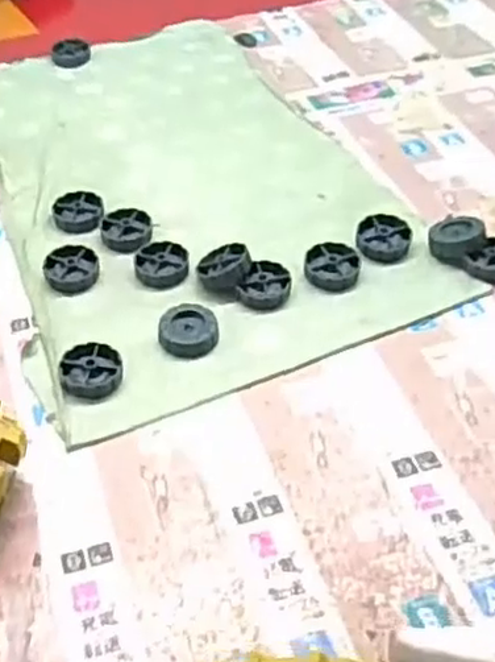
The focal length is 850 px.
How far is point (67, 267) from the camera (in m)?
0.591
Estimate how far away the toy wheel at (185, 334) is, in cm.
54.7
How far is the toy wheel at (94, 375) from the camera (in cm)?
52.4
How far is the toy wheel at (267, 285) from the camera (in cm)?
57.3
